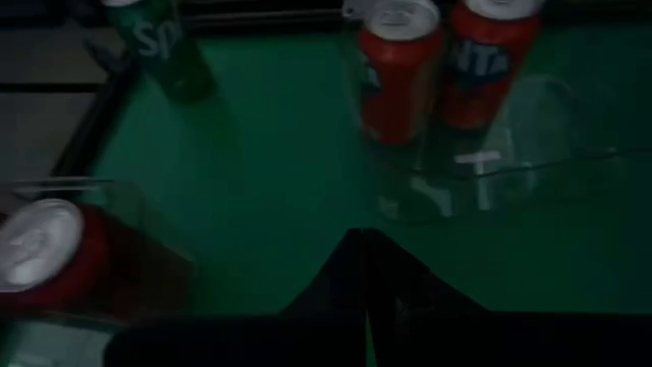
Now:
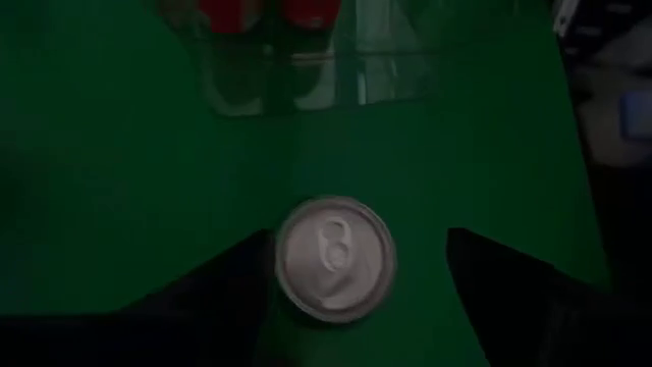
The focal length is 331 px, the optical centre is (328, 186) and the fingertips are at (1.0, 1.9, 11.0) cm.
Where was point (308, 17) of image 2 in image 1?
[467, 122]
